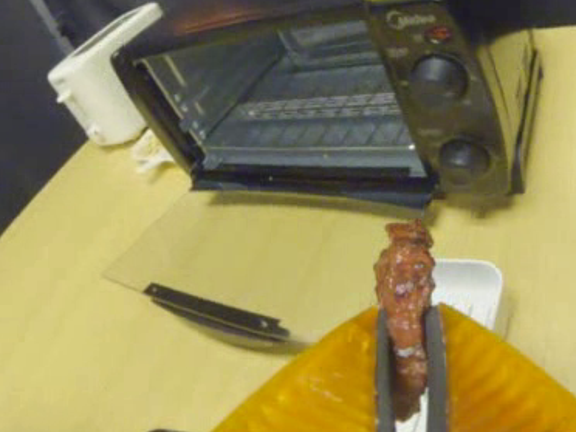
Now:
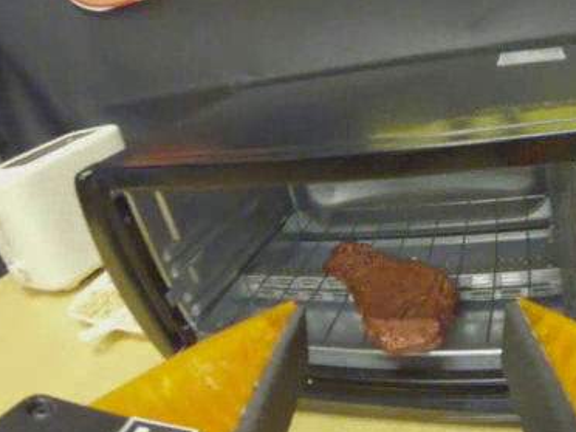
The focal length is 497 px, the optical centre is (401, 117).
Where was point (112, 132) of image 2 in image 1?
[152, 8]
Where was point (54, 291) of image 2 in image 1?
[123, 143]
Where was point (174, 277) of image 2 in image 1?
[184, 112]
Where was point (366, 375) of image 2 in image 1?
[300, 166]
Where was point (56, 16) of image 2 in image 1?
out of view
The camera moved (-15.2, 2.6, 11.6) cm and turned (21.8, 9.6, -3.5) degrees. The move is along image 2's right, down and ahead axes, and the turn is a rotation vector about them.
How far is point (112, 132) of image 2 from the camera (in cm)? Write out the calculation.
In image 1: (152, 8)
Lens distortion: too large to triangulate
Depth by eye ≈ 57.9 cm
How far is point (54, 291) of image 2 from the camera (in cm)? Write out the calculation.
In image 1: (123, 143)
Lens distortion: too large to triangulate
Depth by eye ≈ 46.4 cm
